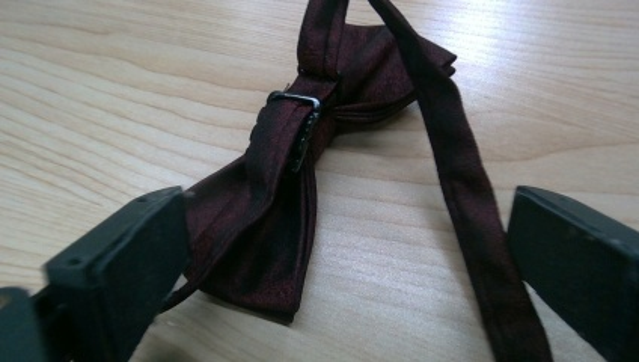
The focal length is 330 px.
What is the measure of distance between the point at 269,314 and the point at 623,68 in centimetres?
17.1

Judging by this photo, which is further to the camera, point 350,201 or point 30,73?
point 30,73

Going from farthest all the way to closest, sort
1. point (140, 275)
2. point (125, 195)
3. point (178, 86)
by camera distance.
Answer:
point (178, 86)
point (125, 195)
point (140, 275)

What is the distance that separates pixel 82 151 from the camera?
135mm

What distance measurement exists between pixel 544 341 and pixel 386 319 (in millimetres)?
39

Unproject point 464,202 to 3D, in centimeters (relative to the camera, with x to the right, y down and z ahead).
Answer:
(4.2, 0.6, 9.4)

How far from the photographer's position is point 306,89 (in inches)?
3.99

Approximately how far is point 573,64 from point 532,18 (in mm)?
32

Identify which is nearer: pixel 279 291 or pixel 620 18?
pixel 279 291

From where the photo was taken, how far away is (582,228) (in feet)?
0.211

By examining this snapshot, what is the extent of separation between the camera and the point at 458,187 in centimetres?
9.6

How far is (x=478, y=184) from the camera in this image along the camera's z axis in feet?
0.308

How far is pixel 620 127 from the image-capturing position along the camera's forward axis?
0.401 feet

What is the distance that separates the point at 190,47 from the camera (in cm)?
16.1

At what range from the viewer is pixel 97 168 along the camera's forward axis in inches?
5.11

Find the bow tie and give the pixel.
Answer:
(300, 172)

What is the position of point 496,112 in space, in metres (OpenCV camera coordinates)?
(0.071, -0.027, 0.130)

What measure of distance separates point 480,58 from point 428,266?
0.099 metres
